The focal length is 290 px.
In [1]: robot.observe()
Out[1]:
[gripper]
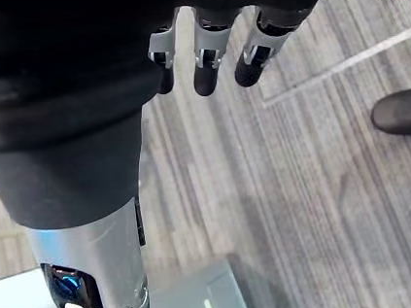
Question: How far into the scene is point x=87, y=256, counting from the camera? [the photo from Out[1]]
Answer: about 0.066 meters

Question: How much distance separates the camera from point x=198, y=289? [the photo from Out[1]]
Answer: about 0.499 meters

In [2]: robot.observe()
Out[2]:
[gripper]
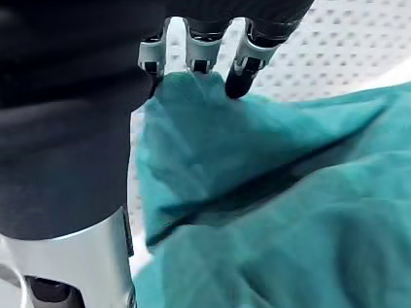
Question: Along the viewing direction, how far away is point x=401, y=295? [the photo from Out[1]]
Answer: about 0.497 meters

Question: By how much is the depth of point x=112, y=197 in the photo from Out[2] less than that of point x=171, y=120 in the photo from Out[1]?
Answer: 0.624 meters

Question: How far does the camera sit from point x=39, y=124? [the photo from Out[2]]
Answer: about 0.044 meters

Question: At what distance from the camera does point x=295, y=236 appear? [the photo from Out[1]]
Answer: about 0.560 meters

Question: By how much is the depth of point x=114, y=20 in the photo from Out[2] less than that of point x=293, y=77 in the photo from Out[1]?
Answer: 0.532 meters

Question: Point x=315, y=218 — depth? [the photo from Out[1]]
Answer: about 0.551 meters

